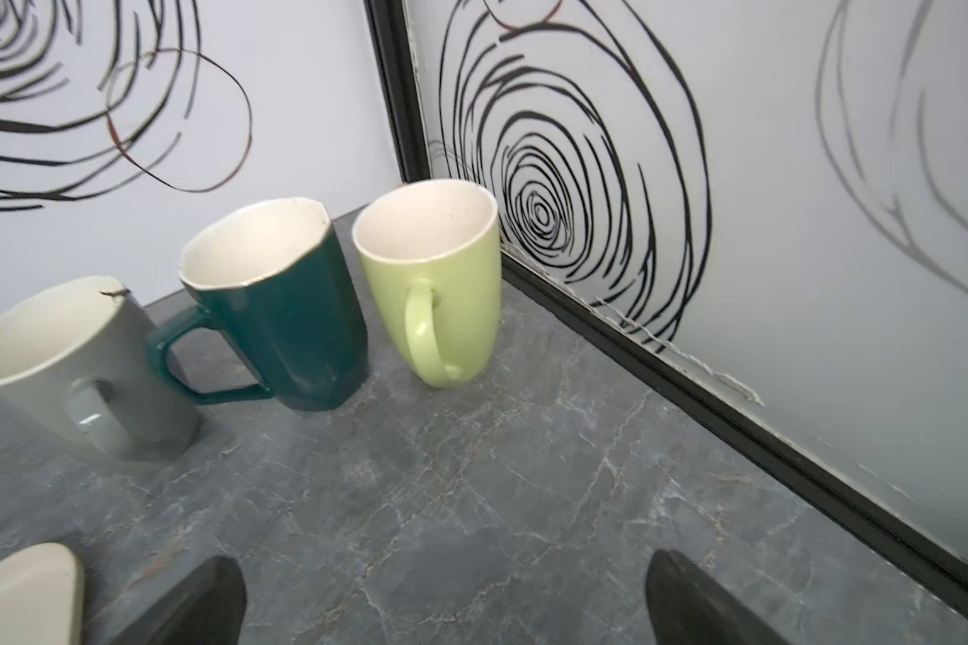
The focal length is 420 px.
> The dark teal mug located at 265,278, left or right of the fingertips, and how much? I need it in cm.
left: 8.7
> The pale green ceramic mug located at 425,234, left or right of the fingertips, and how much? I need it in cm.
left: 1.4
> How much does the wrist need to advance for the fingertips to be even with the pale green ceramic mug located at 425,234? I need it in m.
0.210
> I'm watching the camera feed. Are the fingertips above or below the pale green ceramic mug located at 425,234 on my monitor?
below
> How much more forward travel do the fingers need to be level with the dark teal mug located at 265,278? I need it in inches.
5.0
